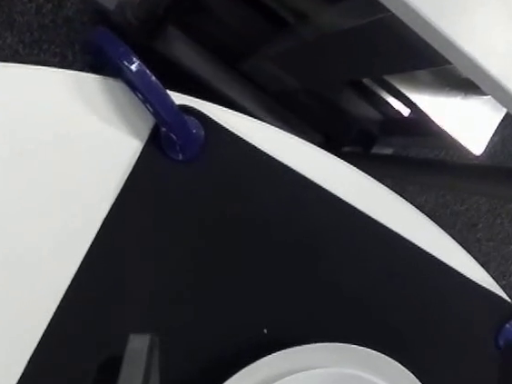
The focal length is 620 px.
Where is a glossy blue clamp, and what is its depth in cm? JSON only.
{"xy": [144, 89], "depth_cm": 38.6}
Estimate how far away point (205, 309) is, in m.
0.461
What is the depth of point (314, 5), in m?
0.894
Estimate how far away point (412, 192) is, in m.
1.297
